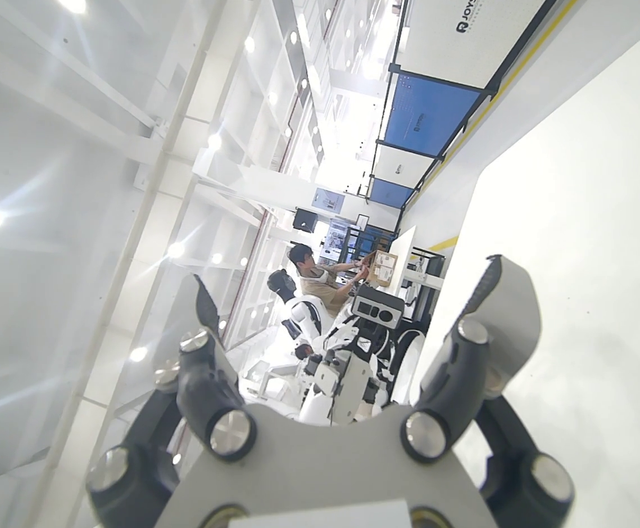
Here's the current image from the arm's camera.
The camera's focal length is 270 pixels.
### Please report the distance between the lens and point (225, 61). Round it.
379 cm

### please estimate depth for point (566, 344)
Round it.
24 cm

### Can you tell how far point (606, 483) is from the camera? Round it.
17 cm

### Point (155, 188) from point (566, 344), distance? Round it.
426 cm

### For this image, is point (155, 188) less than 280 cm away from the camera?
no

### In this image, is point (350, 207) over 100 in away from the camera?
yes

